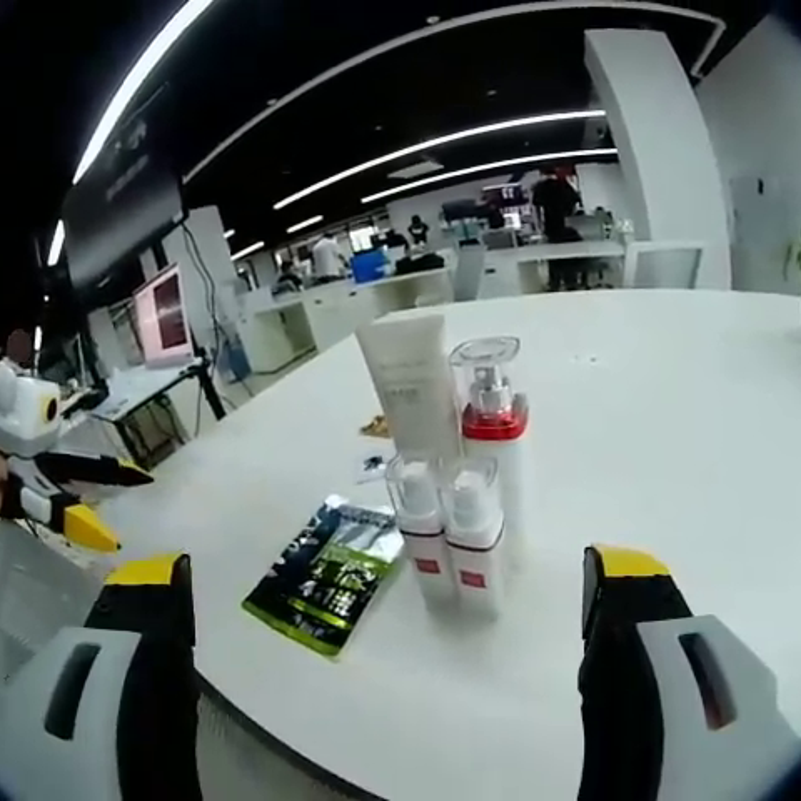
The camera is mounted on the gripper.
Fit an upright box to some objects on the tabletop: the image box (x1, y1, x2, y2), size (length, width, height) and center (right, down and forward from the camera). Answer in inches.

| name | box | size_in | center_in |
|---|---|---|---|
| white squeeze tube | [444, 459, 506, 617] | [1.2, 1.0, 4.8] | [1.9, 3.7, 7.5] |

